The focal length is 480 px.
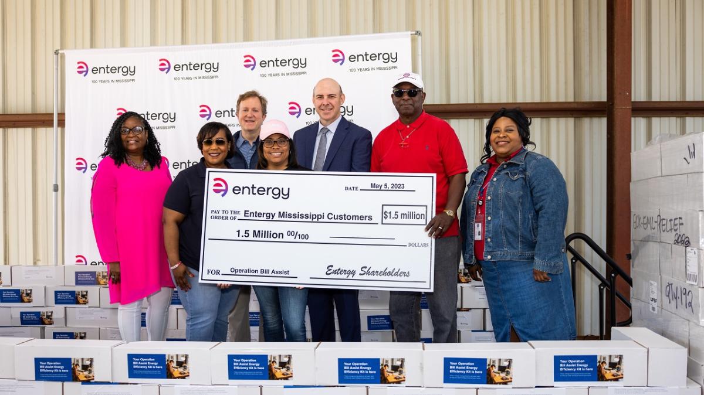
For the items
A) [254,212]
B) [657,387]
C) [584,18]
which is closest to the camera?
[657,387]

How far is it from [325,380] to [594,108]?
4245 mm

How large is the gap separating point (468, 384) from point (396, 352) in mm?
315

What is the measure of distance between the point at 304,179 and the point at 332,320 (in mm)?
835

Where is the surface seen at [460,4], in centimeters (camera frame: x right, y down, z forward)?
(114, -202, 502)

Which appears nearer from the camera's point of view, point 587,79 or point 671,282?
point 671,282

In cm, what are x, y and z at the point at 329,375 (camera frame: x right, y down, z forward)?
(-9, 73, 197)

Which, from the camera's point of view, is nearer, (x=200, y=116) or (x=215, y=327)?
(x=215, y=327)

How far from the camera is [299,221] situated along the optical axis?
2605 mm

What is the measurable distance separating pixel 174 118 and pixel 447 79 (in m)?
2.77

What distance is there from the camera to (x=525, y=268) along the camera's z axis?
93.4 inches

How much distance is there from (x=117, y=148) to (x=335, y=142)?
1296 millimetres

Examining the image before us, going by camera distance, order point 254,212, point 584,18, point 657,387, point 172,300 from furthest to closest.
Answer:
1. point 584,18
2. point 172,300
3. point 254,212
4. point 657,387

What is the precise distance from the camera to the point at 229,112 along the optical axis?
4383 mm

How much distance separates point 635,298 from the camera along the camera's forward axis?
99.7 inches

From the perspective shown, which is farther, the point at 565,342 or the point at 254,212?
the point at 254,212

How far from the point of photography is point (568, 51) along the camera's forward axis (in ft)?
16.4

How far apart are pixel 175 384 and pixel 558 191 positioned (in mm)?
1950

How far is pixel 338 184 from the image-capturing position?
2.59 m

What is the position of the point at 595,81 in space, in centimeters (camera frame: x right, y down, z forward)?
(256, -123, 504)

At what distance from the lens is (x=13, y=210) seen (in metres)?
5.38

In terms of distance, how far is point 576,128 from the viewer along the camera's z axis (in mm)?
5023

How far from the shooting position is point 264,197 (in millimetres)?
2613
